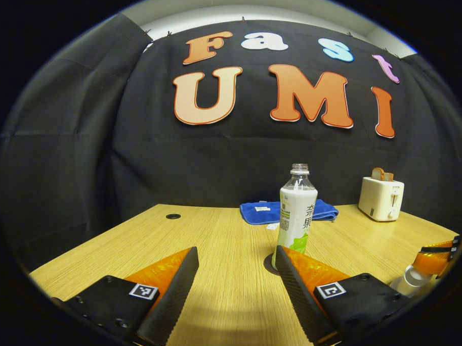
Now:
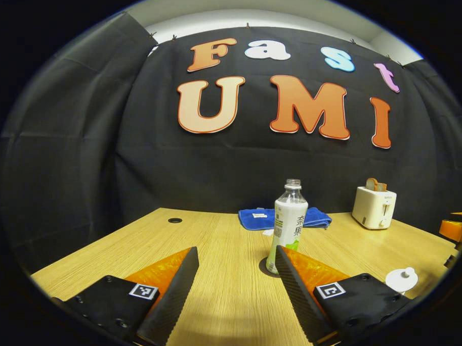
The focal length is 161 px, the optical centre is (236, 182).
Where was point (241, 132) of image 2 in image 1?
[240, 122]
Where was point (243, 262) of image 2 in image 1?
[246, 260]
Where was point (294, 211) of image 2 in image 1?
[303, 199]
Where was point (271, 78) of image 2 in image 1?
[270, 67]
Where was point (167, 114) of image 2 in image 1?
[163, 108]
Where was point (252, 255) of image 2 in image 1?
[256, 251]
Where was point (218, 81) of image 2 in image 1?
[214, 72]
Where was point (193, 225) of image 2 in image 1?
[192, 221]
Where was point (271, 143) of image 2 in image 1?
[272, 133]
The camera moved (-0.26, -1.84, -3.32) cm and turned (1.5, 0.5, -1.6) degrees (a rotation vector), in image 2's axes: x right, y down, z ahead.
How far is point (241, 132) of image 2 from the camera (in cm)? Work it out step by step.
In image 1: (240, 122)
Lens distortion: too large to triangulate
Depth by eye ≈ 64.3 cm
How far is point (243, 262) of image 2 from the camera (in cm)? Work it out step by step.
In image 1: (246, 260)
Lens distortion: too large to triangulate
Depth by eye ≈ 33.5 cm
